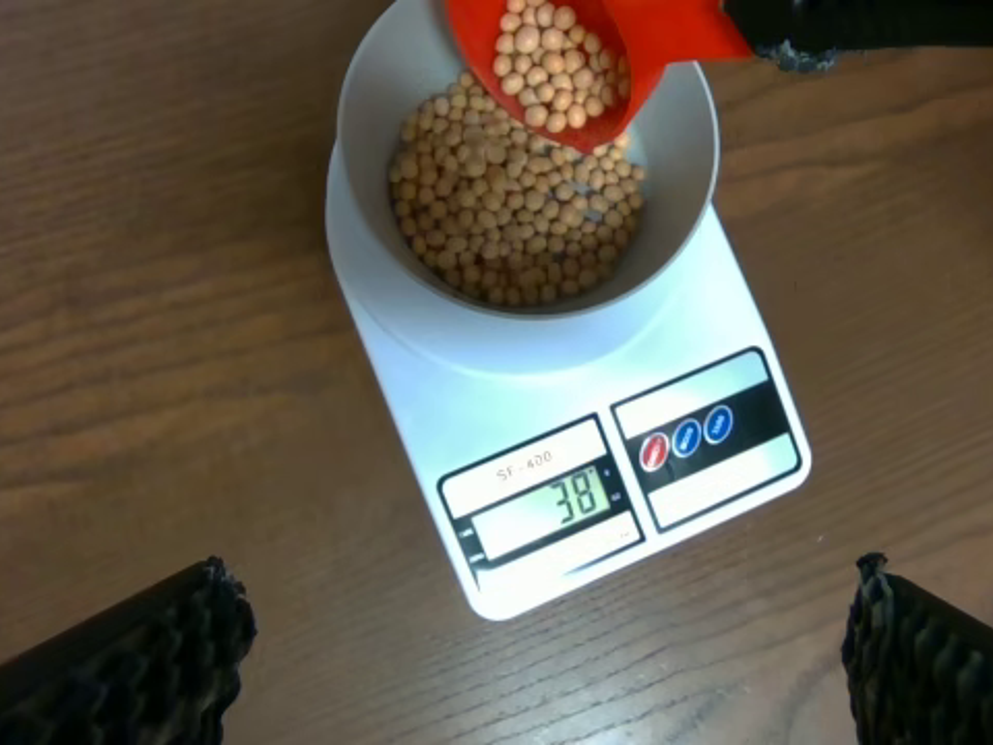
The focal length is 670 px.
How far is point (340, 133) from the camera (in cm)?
20.1
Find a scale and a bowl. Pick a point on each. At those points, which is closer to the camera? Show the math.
Scale: at (600, 423), depth ≈ 26.5 cm
Bowl: at (408, 65), depth ≈ 22.5 cm
Comparison: 22.5 < 26.5
Closer: bowl
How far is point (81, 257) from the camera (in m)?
0.271
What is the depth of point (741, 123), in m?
0.308
